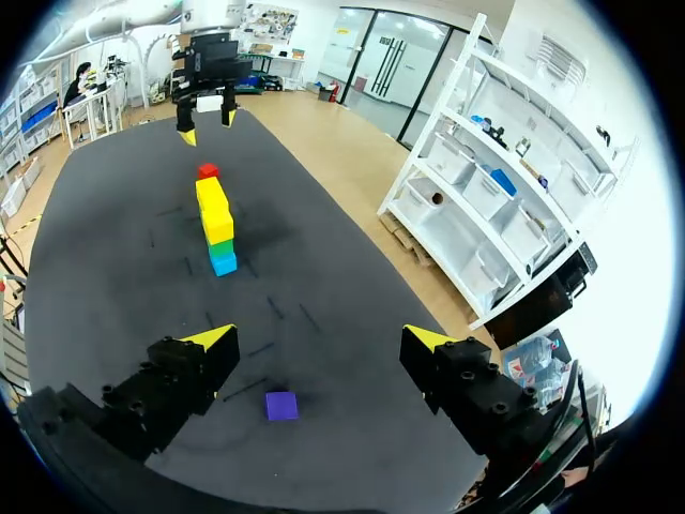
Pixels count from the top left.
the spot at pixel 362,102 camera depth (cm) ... 315.8
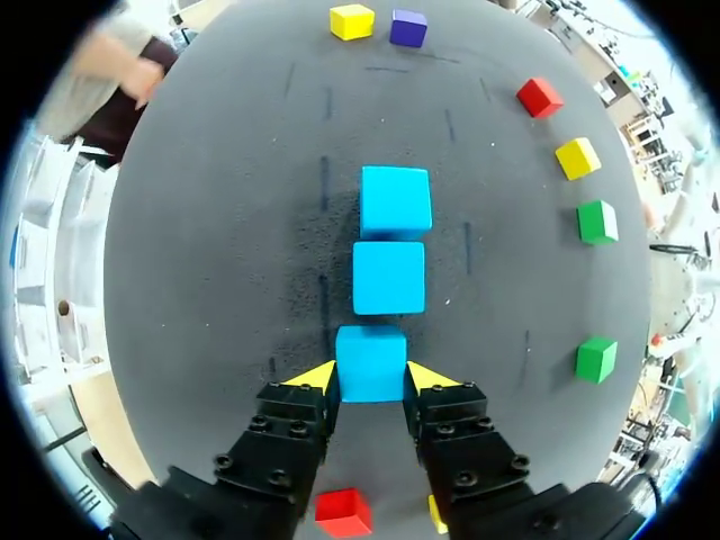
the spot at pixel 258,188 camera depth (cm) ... 12.3
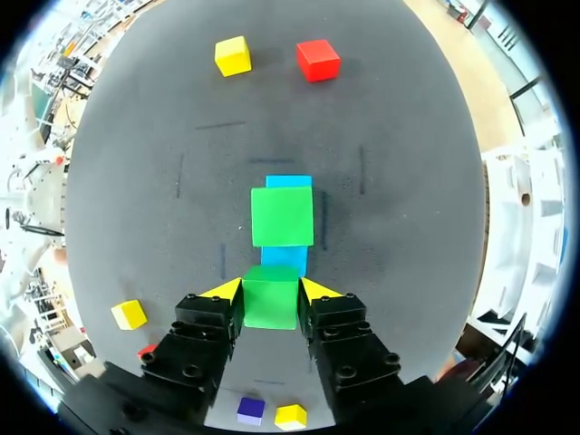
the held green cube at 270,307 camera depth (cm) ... 9.0
